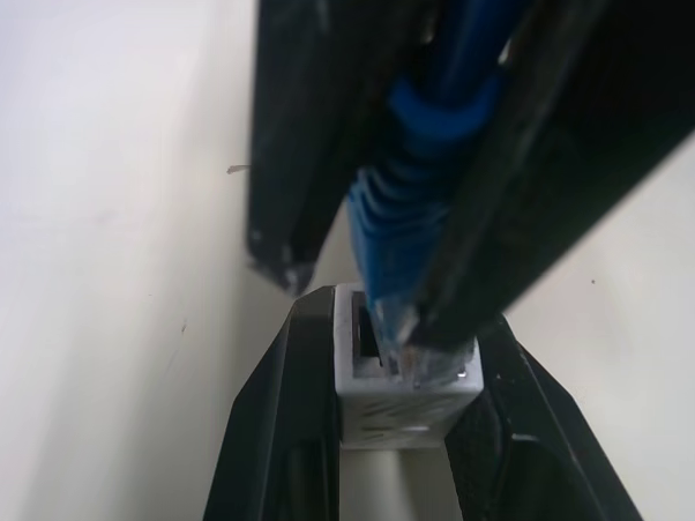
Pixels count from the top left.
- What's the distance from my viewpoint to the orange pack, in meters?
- The camera can't see the orange pack from here.
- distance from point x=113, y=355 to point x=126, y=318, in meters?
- Straight line: 0.009 m.
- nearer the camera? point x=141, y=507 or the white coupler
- It's the white coupler.
